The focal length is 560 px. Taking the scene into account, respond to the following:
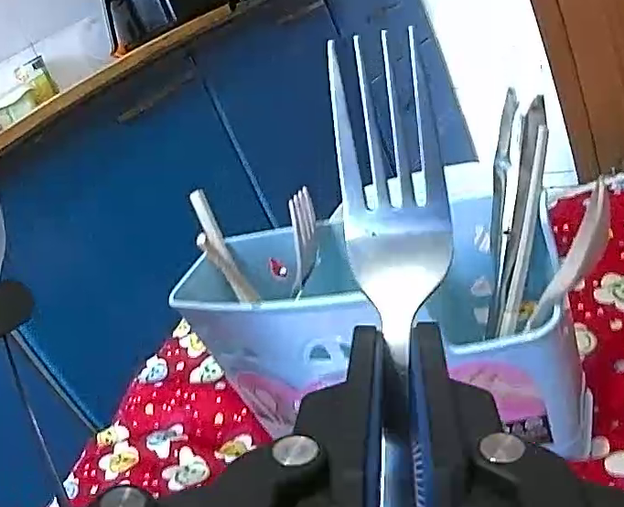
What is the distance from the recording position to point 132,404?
481 millimetres

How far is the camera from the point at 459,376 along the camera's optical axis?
0.233m

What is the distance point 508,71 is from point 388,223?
55.60 inches

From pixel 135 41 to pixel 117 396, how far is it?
0.703m

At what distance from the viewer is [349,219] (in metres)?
0.133

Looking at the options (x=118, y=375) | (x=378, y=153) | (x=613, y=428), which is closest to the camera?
(x=378, y=153)

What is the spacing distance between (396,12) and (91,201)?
0.899 meters

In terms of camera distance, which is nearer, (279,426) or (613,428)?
(613,428)

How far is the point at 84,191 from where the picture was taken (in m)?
0.725

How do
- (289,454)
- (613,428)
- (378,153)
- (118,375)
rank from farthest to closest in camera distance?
(118,375)
(613,428)
(378,153)
(289,454)

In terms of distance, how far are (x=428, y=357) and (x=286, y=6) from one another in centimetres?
101.1

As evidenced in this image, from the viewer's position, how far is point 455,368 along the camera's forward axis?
23.1 centimetres

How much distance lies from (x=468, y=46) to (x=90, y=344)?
1.183 meters

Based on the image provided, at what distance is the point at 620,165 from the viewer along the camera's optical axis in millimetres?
1335

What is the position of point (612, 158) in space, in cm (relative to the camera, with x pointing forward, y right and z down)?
(134.1, 80.5, -24.6)

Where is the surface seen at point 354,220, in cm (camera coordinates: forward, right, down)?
(13.3, 1.0, -0.8)

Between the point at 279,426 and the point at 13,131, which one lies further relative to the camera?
the point at 13,131

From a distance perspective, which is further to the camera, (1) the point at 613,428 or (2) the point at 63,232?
(2) the point at 63,232

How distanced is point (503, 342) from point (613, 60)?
4.157 ft

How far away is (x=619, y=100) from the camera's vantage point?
1228 mm

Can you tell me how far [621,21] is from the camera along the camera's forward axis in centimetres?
110.1

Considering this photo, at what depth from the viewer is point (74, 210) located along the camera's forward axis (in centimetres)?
71.5

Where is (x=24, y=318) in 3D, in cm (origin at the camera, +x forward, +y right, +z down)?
(20.5, -11.7, 2.8)
